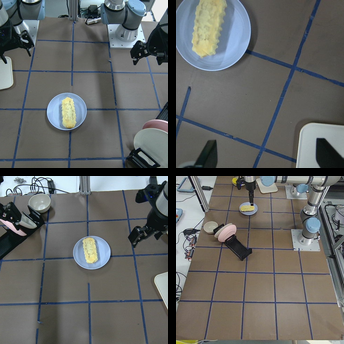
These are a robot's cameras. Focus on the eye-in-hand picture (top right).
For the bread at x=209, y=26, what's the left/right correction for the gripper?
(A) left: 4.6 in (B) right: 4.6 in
(A) left: 4.6 in
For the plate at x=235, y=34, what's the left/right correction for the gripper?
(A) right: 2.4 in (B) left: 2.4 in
(B) left: 2.4 in
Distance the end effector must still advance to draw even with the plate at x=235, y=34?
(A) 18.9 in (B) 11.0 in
(B) 11.0 in
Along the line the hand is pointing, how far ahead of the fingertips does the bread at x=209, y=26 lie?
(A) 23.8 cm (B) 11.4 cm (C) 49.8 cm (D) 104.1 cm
(A) 23.8 cm
